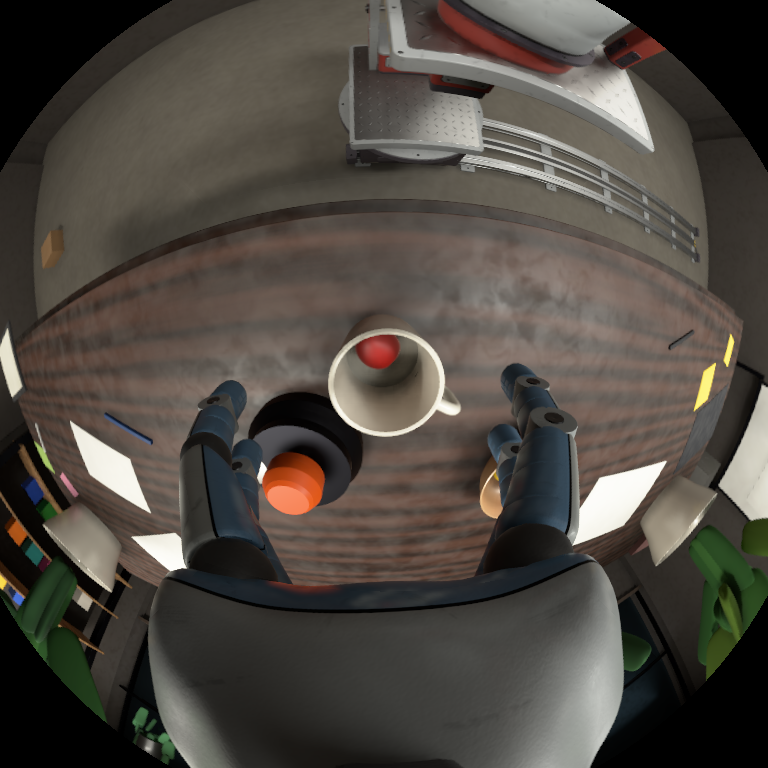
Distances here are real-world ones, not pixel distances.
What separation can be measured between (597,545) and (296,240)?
114.0 cm

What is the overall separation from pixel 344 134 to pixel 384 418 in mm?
1120

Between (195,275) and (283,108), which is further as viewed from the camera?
(283,108)

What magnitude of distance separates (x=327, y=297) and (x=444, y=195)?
899mm

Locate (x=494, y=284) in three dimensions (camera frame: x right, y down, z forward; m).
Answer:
(0.123, -0.111, 0.263)

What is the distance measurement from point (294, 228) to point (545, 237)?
0.286m

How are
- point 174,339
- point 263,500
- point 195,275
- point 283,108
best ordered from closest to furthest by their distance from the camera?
point 195,275 < point 174,339 < point 263,500 < point 283,108

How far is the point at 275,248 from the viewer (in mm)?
237

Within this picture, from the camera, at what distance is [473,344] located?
0.950ft

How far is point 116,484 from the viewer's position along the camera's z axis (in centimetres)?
36.9

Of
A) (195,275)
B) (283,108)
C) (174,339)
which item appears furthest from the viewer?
(283,108)

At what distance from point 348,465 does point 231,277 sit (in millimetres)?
248

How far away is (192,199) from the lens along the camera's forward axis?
0.735m

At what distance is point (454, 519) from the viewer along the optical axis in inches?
16.12

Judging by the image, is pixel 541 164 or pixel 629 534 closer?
pixel 629 534

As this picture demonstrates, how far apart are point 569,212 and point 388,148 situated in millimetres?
894

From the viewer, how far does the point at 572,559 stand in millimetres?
27

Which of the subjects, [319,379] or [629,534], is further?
[629,534]

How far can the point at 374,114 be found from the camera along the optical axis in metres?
0.482

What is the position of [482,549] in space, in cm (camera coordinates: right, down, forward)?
(21.2, 35.6, 46.4)

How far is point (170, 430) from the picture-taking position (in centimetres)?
31.7

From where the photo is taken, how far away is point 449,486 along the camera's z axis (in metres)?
0.374

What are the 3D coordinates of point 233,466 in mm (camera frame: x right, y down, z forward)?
(-75, 41, 113)
